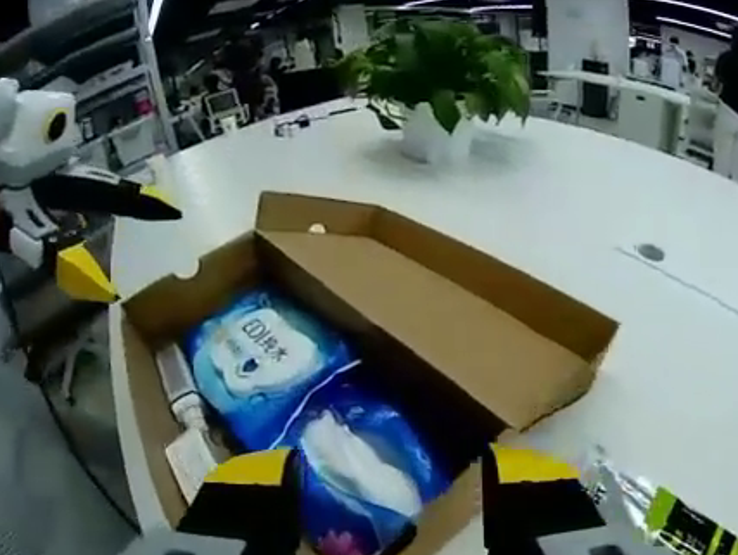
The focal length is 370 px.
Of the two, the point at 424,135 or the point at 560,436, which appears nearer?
the point at 560,436

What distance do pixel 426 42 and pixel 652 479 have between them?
2.044 feet

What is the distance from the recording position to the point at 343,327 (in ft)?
0.81

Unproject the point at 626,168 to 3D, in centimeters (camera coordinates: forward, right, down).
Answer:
(59.0, 52.5, -23.2)

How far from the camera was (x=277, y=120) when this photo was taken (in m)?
1.50

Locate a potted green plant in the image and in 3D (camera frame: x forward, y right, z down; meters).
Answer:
(439,82), at (0.543, 0.115, -0.330)

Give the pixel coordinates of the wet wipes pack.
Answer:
(258, 350)

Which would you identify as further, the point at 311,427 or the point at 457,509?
the point at 311,427

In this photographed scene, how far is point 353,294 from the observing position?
0.25 meters

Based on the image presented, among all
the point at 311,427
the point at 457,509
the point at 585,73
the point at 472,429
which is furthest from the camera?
the point at 585,73

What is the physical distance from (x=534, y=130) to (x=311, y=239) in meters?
0.77

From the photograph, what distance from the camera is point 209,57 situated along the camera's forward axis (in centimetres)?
492.3

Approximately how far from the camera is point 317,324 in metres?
0.28

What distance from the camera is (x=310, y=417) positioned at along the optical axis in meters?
0.21

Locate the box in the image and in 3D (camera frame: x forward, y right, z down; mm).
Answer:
[146, 401], at (209, -156, 84)

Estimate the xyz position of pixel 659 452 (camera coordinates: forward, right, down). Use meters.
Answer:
(0.177, 0.208, 0.125)

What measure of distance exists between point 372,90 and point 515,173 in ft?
0.99

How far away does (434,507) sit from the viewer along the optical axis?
11.9cm

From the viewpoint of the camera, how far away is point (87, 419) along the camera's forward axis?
120.8cm

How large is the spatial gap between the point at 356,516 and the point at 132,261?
607 mm
